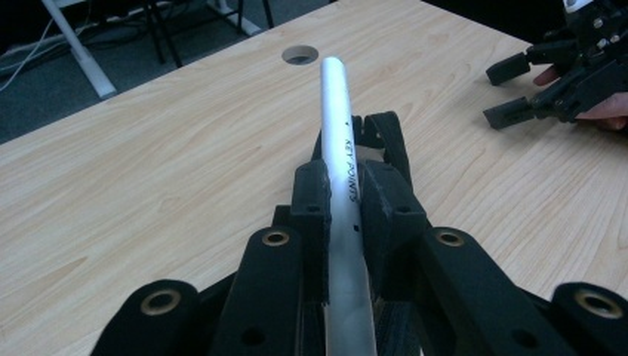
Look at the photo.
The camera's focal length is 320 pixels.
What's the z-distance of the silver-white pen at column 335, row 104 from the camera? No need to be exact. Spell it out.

Six inches.

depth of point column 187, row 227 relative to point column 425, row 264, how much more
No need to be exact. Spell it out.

Eight inches.

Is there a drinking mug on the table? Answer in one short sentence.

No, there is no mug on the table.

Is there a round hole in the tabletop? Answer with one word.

Yes

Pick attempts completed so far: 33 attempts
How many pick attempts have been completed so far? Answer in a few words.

33 attempts

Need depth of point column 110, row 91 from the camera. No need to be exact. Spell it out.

Fifty-three inches.

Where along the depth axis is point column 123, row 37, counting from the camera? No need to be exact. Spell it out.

Sixty-five inches.

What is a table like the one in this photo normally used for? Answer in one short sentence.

It is used for working at and putting things on.

